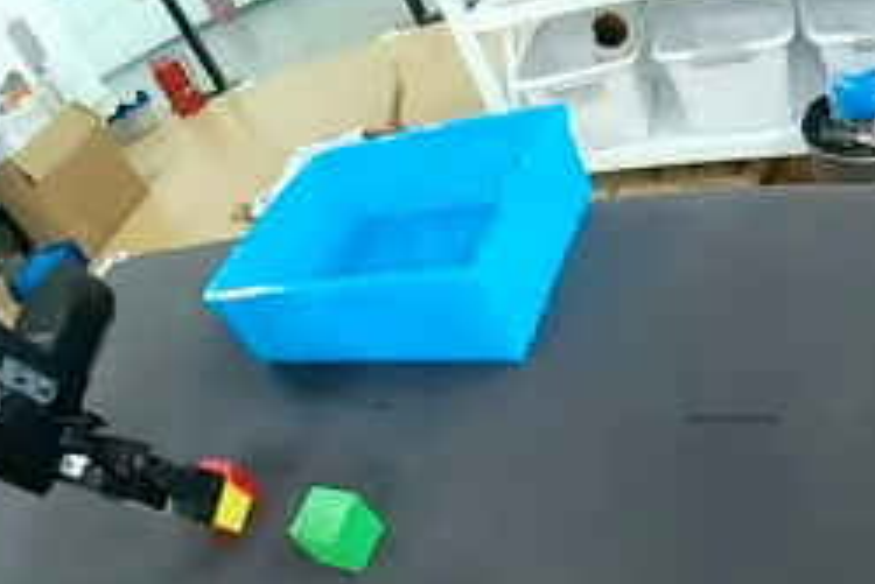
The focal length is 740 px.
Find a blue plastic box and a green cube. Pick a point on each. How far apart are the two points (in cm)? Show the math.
Blue plastic box: at (411, 250), depth ≈ 54.0 cm
Green cube: at (334, 522), depth ≈ 34.8 cm
Offset across the image ≈ 16.5 cm
Depth offset = 54.0 - 34.8 = 19.2 cm
Straight-line distance = √(offset across the image² + depth offset²) = √(16.5² + 19.2²) = 25.3 cm
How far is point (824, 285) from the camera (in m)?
0.372
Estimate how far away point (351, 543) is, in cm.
35.2
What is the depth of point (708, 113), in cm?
149.0
